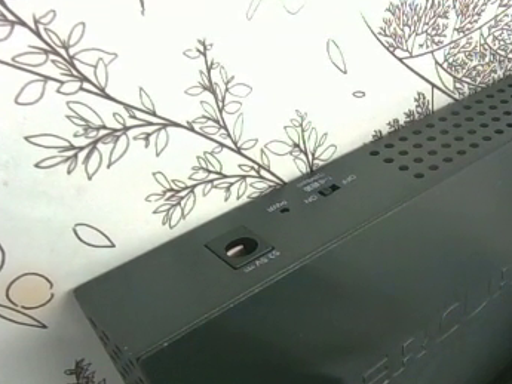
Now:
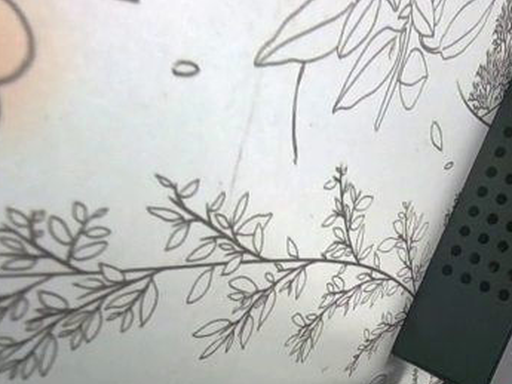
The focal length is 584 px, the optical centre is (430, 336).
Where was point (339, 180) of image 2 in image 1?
[203, 53]
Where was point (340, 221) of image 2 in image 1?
[209, 97]
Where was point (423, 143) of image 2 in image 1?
[318, 56]
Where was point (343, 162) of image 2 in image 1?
[207, 37]
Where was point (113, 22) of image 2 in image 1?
out of view
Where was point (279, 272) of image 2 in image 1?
[132, 118]
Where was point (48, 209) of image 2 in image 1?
out of view
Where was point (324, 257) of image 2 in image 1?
[190, 126]
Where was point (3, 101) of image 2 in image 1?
out of view
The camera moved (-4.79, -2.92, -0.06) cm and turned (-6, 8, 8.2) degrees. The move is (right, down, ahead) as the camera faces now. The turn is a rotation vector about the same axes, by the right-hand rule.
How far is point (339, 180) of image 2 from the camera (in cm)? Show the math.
Same point in image 1: (203, 53)
Lens distortion: small
Without the rotation = (203, 53) rotated by (6, -8, -8.2) degrees = (37, -5)
Parallax in x = 37 - 339 = -302 px
Pixels from centre = 37 - 430 = -393 px
Depth = (focal length · move right - pixels from centre · move ahead) / parallax = (584 · (-4.79) - (-393) · (-0.06)) / (-302) = (-2797.36 - 23.58) / (-302) = -2820.94 / (-302) = 9.3 cm
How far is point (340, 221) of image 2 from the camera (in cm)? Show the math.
Same point in image 1: (209, 97)
Lens distortion: small
Without the rotation = (209, 97) rotated by (6, -8, -8.2) degrees = (54, 47)
Parallax in x = 54 - 340 = -286 px
Pixels from centre = 54 - 430 = -376 px
Depth = (focal length · move right - pixels from centre · move ahead) / parallax = (584 · (-4.79) - (-376) · (-0.06)) / (-286) = (-2797.36 - 22.56) / (-286) = -2819.92 / (-286) = 9.9 cm
